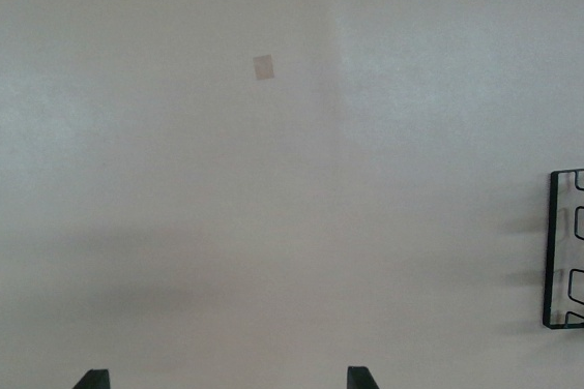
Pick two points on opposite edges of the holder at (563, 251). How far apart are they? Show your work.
True span ≈ 22.8 cm
Opposite edges: (563, 170), (563, 328)
Span in pixels = 328 − 170 = 158 px
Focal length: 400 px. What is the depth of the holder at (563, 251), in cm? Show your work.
Depth = focal length × true span ÷ span in pixels = 400 × 22.8 ÷ 158 = 57.7 cm
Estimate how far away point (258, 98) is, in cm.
53.2
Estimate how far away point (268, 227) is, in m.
0.562
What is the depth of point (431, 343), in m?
0.587
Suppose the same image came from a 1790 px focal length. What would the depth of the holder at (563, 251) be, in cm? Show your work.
Depth = focal length × true span ÷ span in pixels = 1790 × 22.8 ÷ 158 = 258.3 cm
